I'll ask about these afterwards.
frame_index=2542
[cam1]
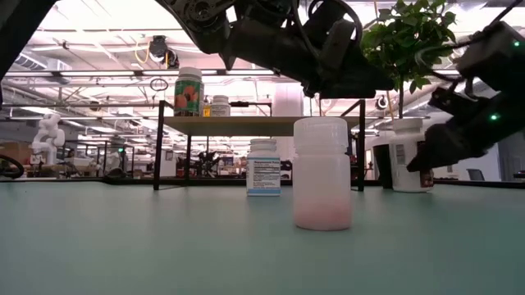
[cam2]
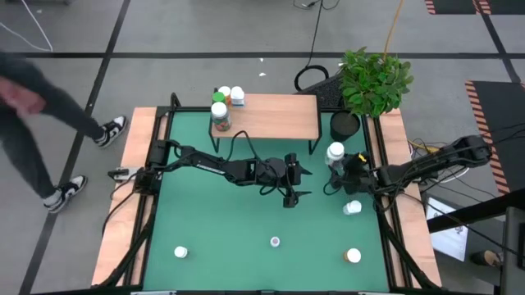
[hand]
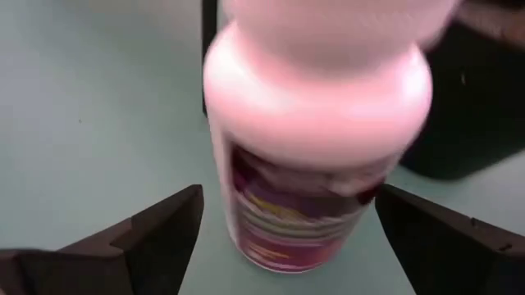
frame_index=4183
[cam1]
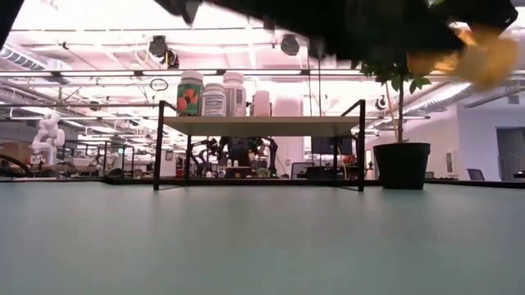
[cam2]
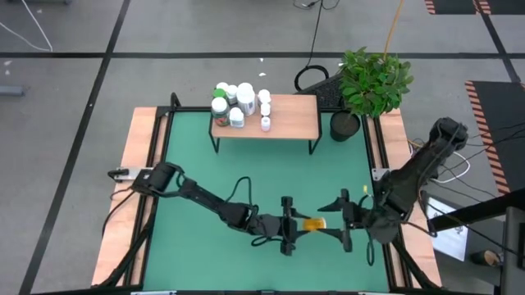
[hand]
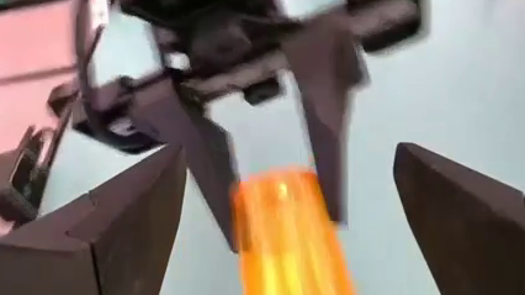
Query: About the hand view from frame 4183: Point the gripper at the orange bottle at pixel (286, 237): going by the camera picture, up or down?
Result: down
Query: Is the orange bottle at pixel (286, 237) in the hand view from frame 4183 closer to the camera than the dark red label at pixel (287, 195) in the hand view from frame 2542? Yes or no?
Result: no
